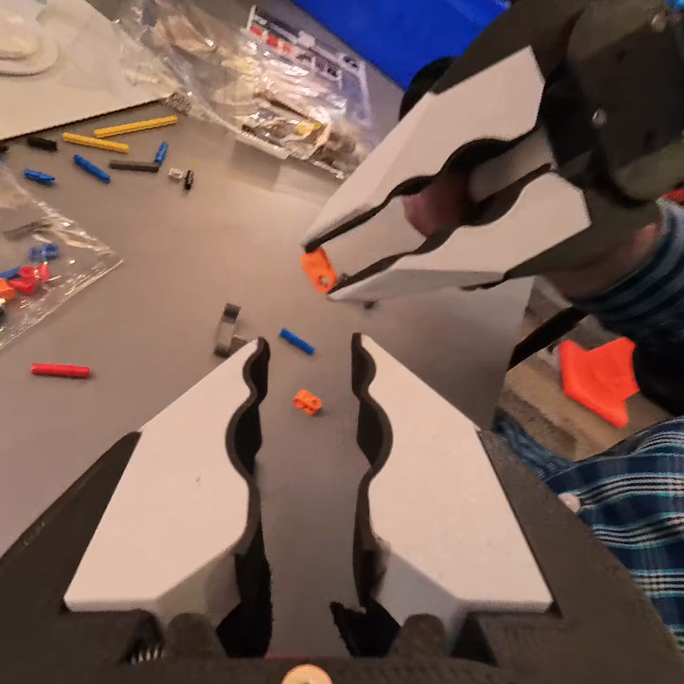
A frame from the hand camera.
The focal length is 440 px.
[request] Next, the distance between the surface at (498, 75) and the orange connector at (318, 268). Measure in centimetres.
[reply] 9.0
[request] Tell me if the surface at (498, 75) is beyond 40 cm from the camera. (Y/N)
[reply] N
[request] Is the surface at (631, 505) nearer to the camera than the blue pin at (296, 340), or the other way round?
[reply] surface at (631, 505)
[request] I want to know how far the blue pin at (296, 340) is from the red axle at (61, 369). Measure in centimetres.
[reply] 13.0
